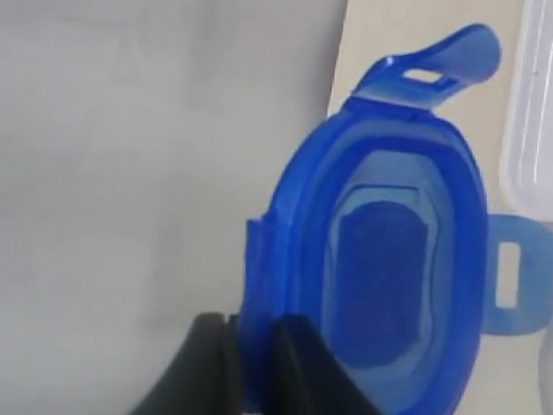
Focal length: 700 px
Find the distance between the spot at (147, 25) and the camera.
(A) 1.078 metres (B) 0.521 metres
B
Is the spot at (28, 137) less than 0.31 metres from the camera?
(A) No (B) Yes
A
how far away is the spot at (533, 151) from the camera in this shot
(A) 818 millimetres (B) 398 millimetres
B
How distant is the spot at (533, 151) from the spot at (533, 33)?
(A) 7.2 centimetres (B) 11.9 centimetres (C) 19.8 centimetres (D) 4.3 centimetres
A
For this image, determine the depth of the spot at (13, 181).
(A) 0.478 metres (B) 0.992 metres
A
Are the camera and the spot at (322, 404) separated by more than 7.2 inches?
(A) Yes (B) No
B
